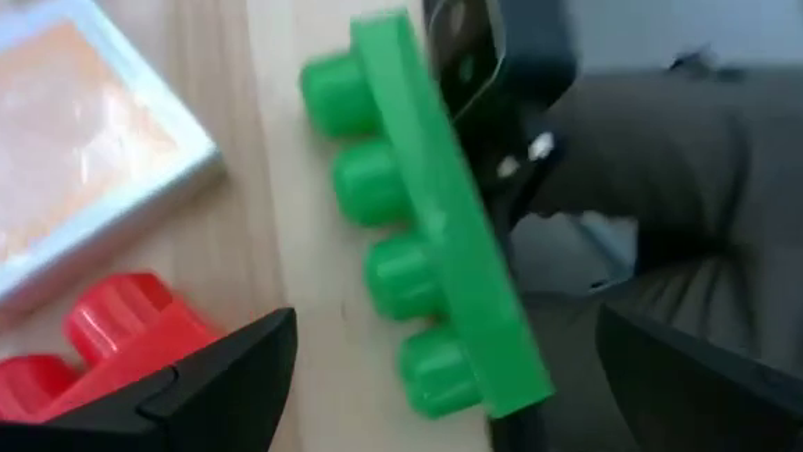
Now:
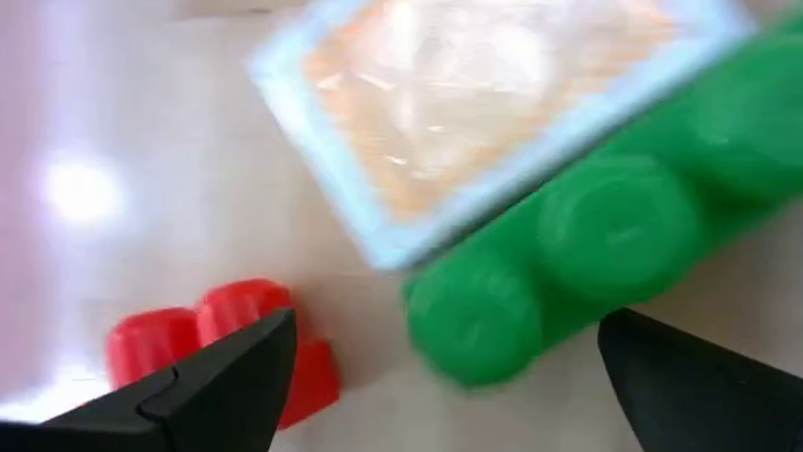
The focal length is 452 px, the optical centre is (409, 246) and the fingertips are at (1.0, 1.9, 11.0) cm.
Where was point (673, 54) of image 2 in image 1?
[170, 163]
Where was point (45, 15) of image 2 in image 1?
out of view
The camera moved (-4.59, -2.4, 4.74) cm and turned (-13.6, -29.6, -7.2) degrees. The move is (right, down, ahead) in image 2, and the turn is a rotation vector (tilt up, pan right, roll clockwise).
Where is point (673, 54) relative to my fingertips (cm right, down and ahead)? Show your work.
Same point in image 1: (170, 163)
Lens distortion: small
Without the rotation = (170, 163) rotated by (13.6, 29.6, 7.2) degrees = (434, 46)
Parallax in x = 434 - 673 = -239 px
Pixels from centre = 434 - 409 = 25 px
Depth = (focal length * move right - pixels from centre * move ahead) / parallax = (452 * (-4.59) - 25 * 4.74) / (-239) = (-2074.68 - 118.5) / (-239) = -2193.18 / (-239) = 9.2 cm
Right of the camera = (x - centre x) * depth / focal length = (673 - 409) * 9.2 / 452 = 5.4 cm
Down from the camera = (y - centre y) * depth / focal length = (54 - 246) * 9.2 / 452 = -3.9 cm
From the fingertips = (right, down, depth) - fingertips = (5.4, -3.9, 9.2) - (1.0, 1.9, 11.0) = (4.4, -5.8, -1.8) cm
Between the fingers? no
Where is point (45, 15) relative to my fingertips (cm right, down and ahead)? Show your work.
Same point in image 1: out of view, so can't triangulate
Depth: about 16.2 cm
Right of the camera: about -13.3 cm
Down from the camera: about -8.4 cm
From the fingertips = (right, down, depth) - fingertips = (-13.3, -8.4, 16.2) - (1.0, 1.9, 11.0) = (-14.3, -10.3, 5.2) cm
Between the fingers? no
